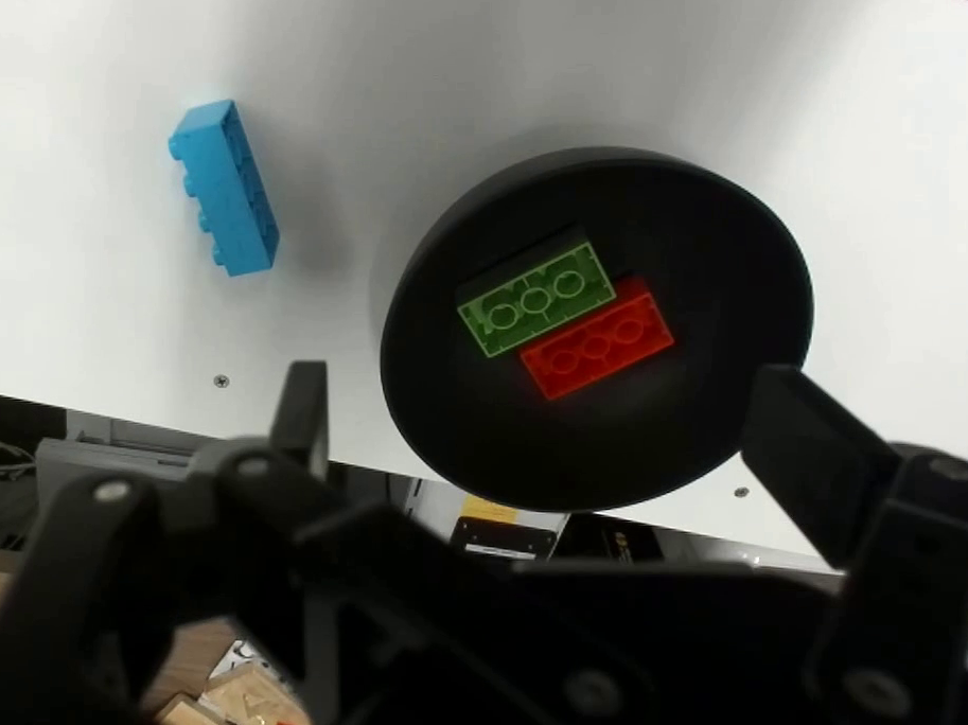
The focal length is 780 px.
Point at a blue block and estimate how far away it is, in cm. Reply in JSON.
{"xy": [227, 189], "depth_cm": 30.6}
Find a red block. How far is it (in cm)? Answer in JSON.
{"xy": [600, 347], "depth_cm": 36.1}
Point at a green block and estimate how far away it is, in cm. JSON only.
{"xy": [538, 299], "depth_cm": 34.6}
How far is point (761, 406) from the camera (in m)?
0.156
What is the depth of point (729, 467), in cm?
45.5
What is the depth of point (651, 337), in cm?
35.7
